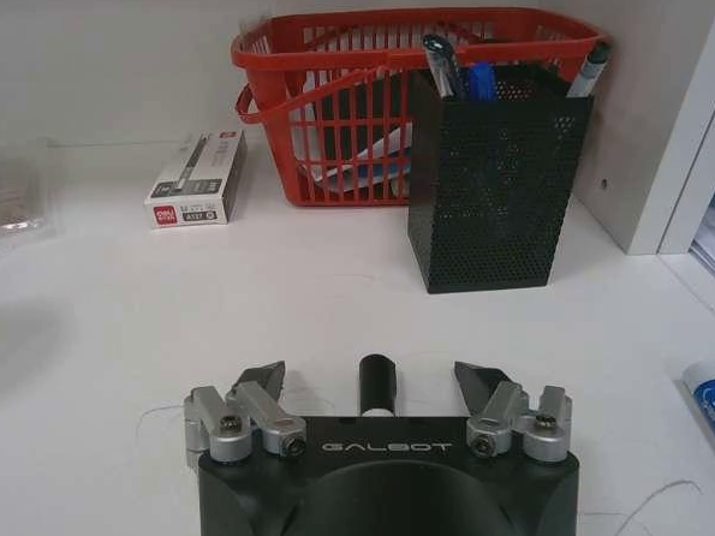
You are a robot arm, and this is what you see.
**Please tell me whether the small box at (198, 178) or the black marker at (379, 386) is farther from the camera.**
small box

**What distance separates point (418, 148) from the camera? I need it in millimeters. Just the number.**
272

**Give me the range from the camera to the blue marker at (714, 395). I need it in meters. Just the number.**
0.197

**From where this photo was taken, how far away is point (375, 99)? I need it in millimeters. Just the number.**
307

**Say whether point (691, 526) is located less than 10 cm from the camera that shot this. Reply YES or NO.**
NO.

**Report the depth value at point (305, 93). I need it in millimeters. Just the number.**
292

